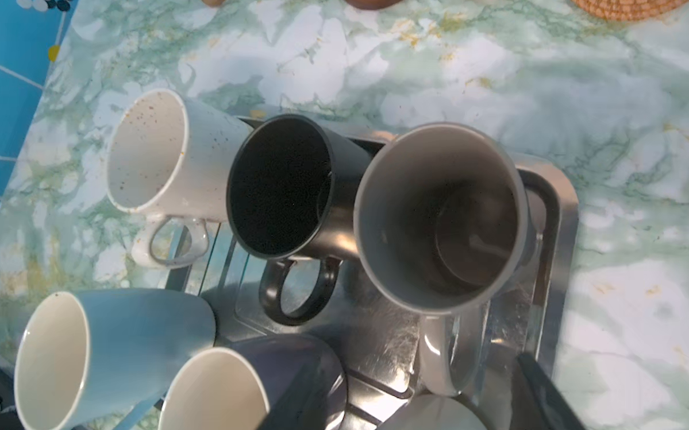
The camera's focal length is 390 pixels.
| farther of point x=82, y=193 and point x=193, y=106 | point x=82, y=193 |
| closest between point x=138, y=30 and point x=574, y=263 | point x=574, y=263 |
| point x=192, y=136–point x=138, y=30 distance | 32.1 centimeters |
